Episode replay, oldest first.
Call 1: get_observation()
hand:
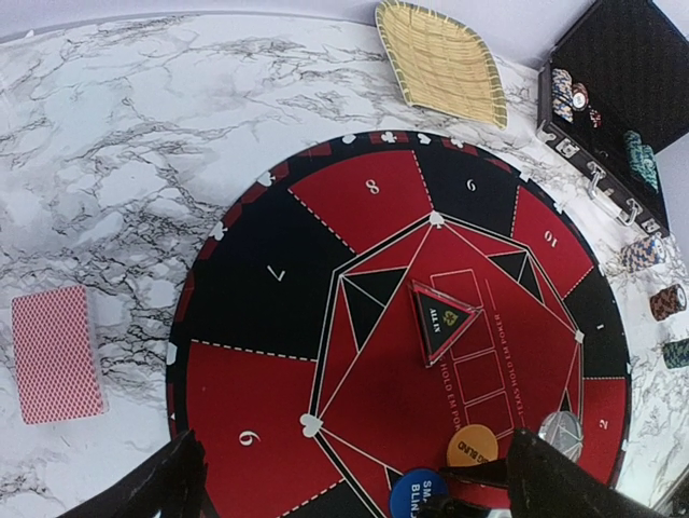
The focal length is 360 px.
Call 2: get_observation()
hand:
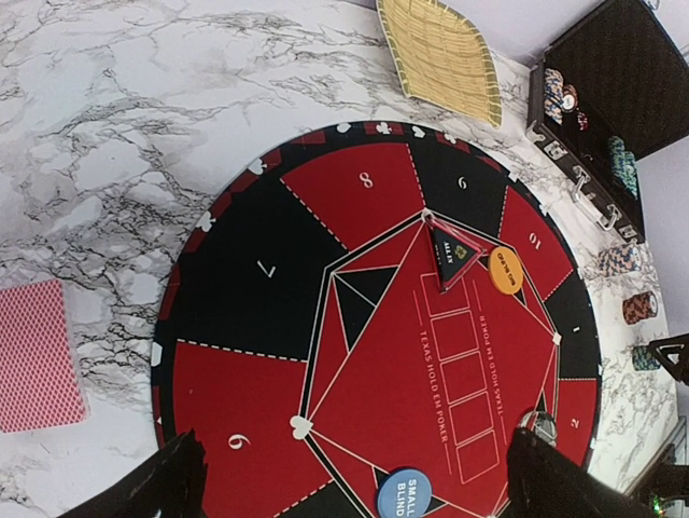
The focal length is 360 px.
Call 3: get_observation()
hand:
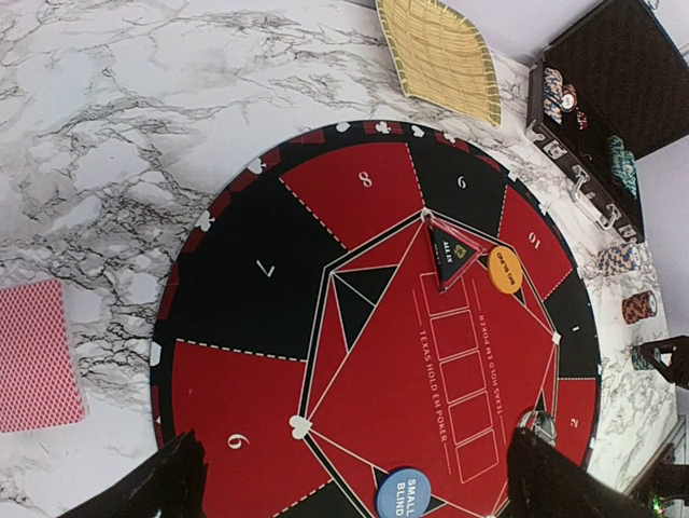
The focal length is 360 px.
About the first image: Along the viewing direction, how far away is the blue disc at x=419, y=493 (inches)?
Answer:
9.0
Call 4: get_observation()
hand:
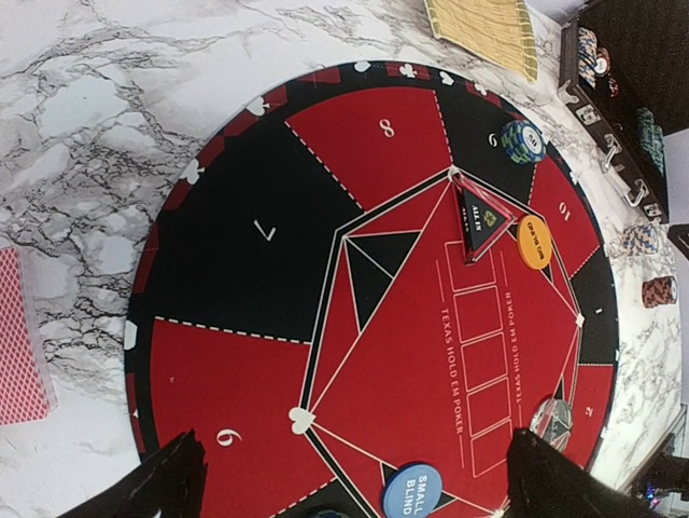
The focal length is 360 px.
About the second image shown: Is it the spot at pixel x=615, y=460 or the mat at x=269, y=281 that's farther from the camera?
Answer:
spot at pixel x=615, y=460
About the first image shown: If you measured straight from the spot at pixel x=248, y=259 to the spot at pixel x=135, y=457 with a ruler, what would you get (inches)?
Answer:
6.4
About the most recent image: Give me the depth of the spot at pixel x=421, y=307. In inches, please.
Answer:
9.4
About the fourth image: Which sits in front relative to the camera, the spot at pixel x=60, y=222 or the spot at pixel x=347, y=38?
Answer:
spot at pixel x=60, y=222
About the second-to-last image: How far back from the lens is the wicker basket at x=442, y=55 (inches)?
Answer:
15.7
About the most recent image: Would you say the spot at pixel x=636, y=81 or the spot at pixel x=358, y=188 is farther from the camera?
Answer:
spot at pixel x=636, y=81
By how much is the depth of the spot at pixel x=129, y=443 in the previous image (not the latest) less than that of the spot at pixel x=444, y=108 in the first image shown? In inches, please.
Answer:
6.6
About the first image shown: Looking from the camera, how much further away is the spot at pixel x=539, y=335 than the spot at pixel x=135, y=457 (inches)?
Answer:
4.9
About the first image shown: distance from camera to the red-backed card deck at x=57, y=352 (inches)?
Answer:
7.2
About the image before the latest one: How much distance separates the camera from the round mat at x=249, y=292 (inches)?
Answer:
9.4
